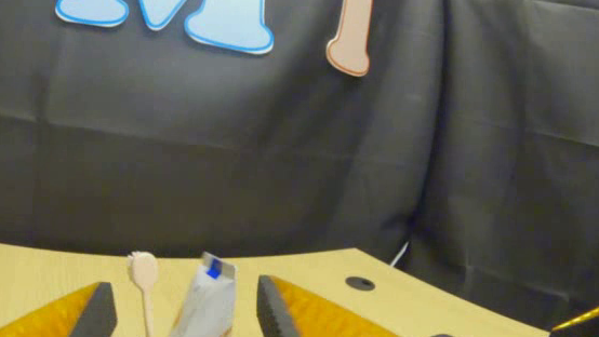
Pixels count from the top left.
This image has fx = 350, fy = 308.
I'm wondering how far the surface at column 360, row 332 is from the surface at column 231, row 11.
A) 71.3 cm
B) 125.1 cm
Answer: A) 71.3 cm
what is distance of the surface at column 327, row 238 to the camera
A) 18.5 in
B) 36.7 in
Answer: B) 36.7 in
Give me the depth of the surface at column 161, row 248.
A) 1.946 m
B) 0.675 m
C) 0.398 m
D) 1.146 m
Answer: B) 0.675 m
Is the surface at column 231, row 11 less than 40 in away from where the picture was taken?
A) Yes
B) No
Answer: A) Yes
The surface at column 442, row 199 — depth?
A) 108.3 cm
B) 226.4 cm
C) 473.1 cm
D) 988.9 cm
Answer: A) 108.3 cm
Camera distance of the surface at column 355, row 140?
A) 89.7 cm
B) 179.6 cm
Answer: A) 89.7 cm
